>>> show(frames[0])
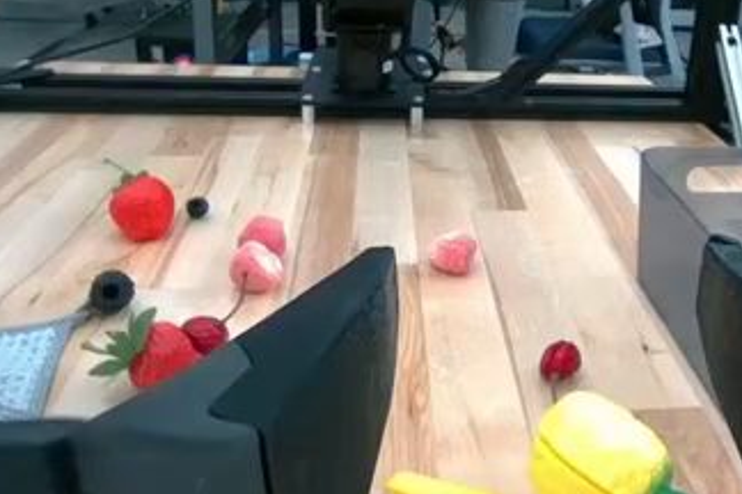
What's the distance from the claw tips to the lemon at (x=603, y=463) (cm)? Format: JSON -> {"value_cm": 19.7}
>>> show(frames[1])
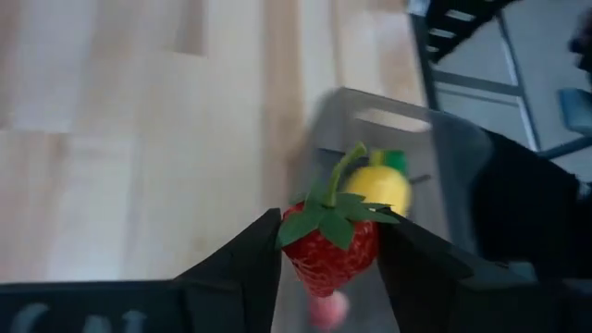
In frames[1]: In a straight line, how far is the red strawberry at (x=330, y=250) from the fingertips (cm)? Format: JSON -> {"value_cm": 2.1}
